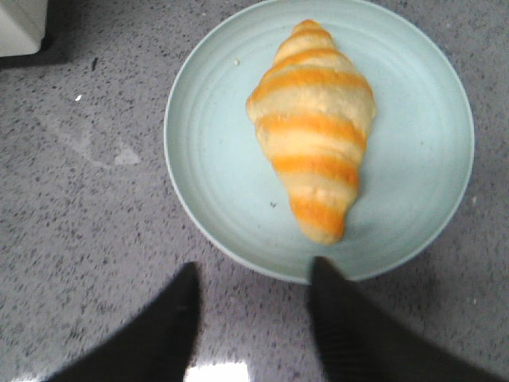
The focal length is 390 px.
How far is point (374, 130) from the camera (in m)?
0.28
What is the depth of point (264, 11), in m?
0.29
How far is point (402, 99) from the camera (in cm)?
28.4
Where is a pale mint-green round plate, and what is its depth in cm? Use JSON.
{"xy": [416, 169], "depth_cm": 26.9}
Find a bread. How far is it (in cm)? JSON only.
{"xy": [310, 107], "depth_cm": 23.6}
